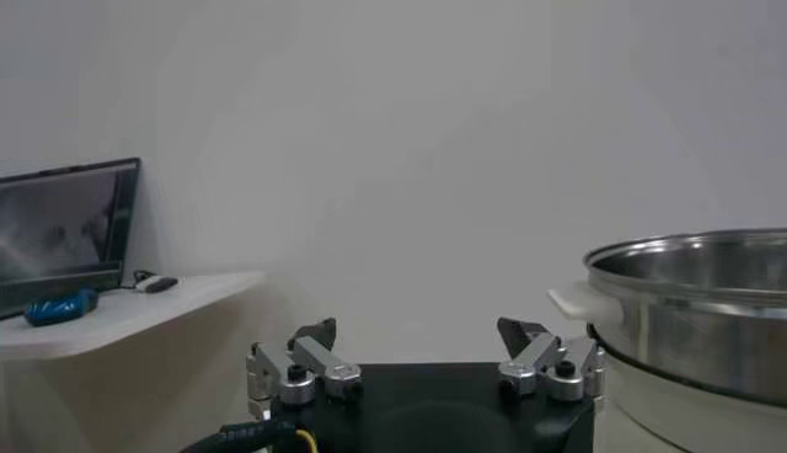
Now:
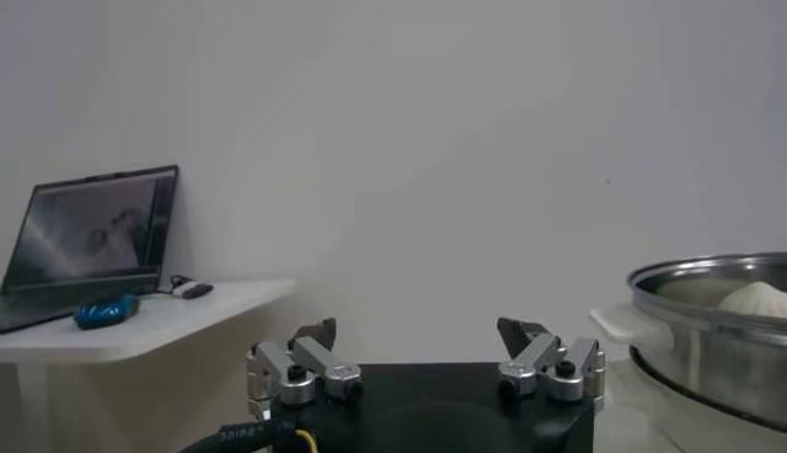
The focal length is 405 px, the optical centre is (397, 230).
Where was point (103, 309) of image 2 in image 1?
[58, 305]
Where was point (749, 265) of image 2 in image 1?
[696, 243]
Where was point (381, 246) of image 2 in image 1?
[350, 236]
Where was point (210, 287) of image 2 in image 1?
[175, 281]
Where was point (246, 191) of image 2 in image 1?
[211, 183]
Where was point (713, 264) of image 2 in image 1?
[664, 243]
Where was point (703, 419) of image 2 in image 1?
[651, 387]
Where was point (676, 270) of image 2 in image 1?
[630, 250]
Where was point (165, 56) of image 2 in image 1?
[121, 43]
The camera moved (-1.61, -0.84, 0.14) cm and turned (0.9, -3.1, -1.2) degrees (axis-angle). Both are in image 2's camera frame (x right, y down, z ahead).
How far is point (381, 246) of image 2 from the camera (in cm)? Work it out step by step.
In image 1: (350, 236)
Lens distortion: small
With the camera's turn undone = (350, 236) rotated by (-0.9, 3.1, 1.2) degrees = (372, 242)
Disparity in x = 372 - 381 = -9 px, too small to triangulate
Depth by eye ~ 68.6 cm
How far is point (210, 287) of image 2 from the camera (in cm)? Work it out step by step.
In image 1: (175, 281)
Lens distortion: small
With the camera's turn undone = (175, 281) rotated by (-0.9, 3.1, 1.2) degrees = (201, 282)
Disparity in x = 201 - 210 = -9 px, too small to triangulate
Depth by eye ~ 60.8 cm
